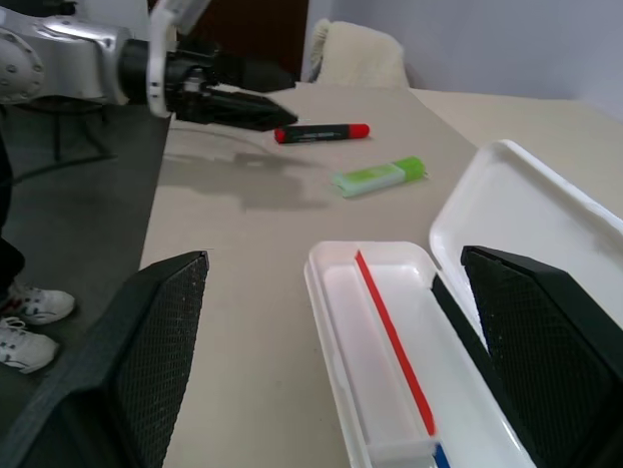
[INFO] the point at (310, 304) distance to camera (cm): 28
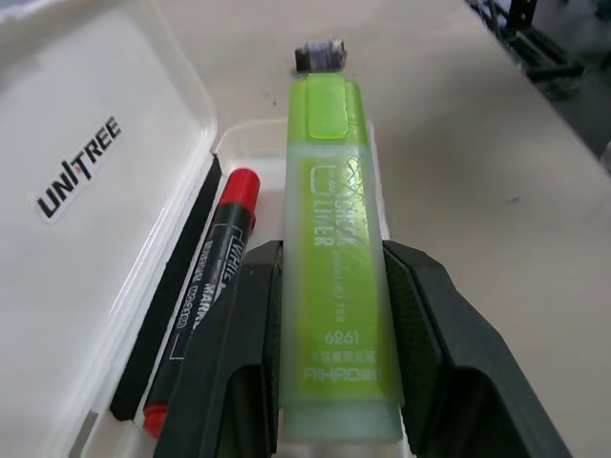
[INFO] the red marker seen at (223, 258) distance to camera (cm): 15
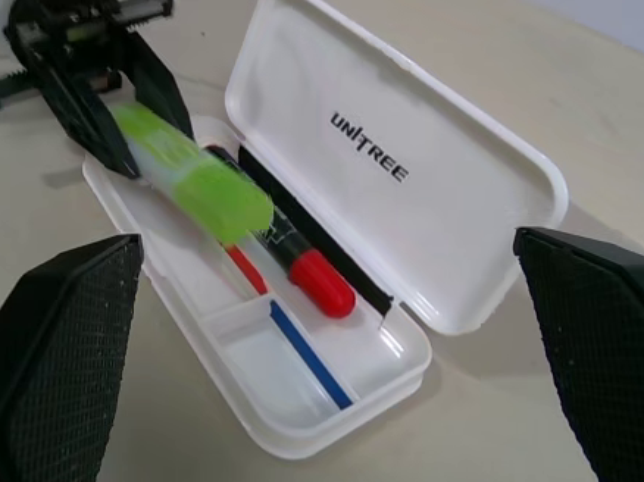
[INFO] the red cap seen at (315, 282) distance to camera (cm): 30
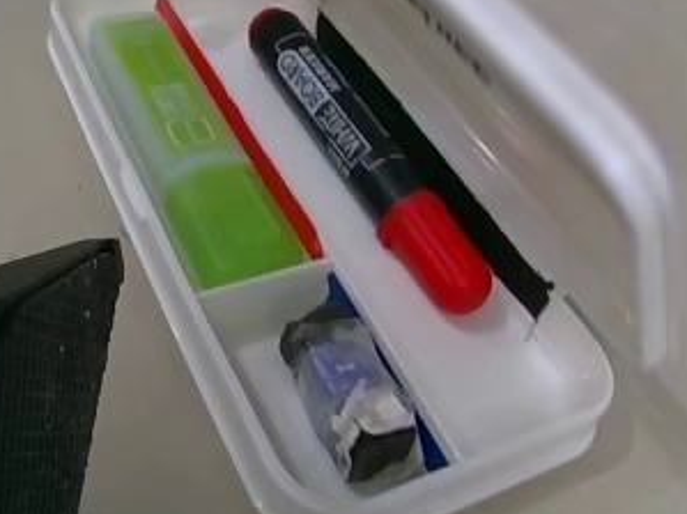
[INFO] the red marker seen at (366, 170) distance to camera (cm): 27
